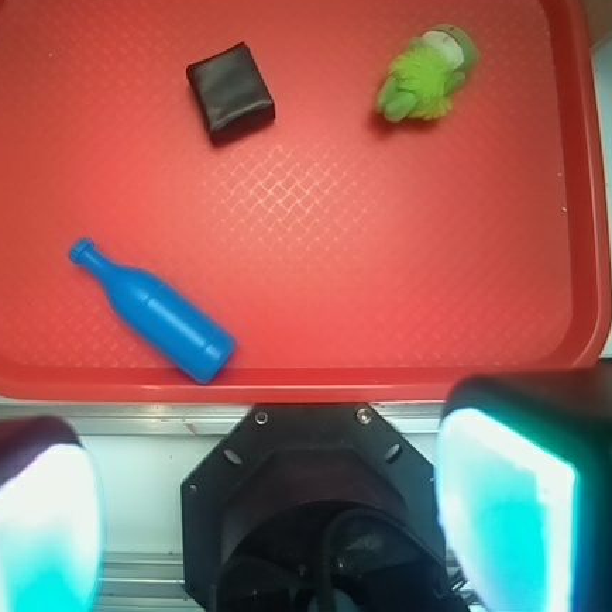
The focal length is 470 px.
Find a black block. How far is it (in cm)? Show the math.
Pixel: (229, 89)
Edges: (213, 56), (246, 131)
Span in pixels = sqrt((246 - 213)^2 + (131 - 56)^2) = 82 px
True span: about 5.0 cm
Distance from the camera = focal length * true span / span in pixels = 470 * 5.0 / 82 = 28.7 cm
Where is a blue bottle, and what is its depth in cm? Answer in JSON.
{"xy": [151, 313], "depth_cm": 26.6}
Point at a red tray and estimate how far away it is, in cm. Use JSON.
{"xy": [411, 289], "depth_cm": 29.2}
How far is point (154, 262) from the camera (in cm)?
28.9
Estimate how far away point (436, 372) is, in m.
0.284
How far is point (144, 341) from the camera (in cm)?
28.6
